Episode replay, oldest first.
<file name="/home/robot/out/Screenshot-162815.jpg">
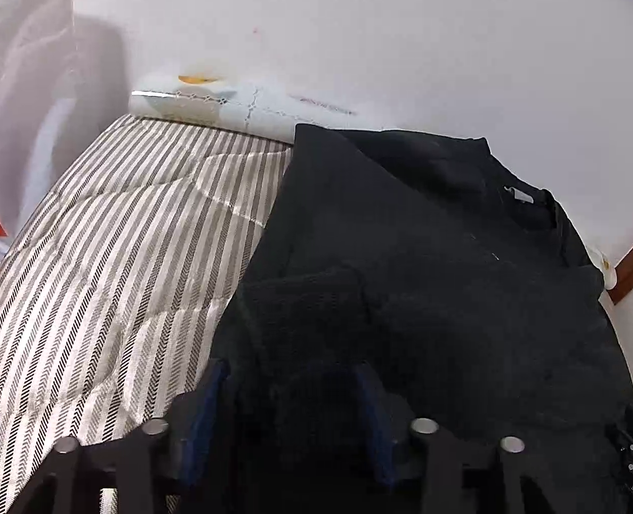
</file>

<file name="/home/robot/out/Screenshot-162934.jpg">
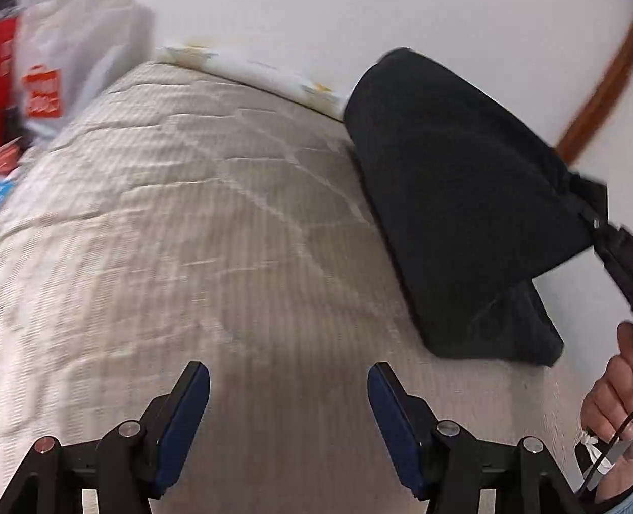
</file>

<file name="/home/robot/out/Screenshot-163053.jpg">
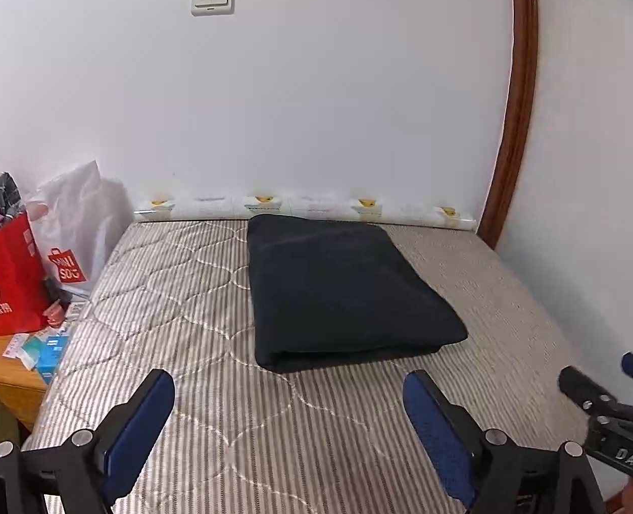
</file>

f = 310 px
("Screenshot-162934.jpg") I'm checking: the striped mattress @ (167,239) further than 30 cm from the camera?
no

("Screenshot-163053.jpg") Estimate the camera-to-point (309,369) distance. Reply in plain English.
Looks like 34.3 cm.

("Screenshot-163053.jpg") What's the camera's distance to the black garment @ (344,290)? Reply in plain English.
Its depth is about 38.9 cm.

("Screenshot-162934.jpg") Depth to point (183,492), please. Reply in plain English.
Roughly 10.1 cm.

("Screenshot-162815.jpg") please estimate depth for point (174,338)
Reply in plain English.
About 12.3 cm from the camera.

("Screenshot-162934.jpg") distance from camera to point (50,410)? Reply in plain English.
Close to 9.0 cm.

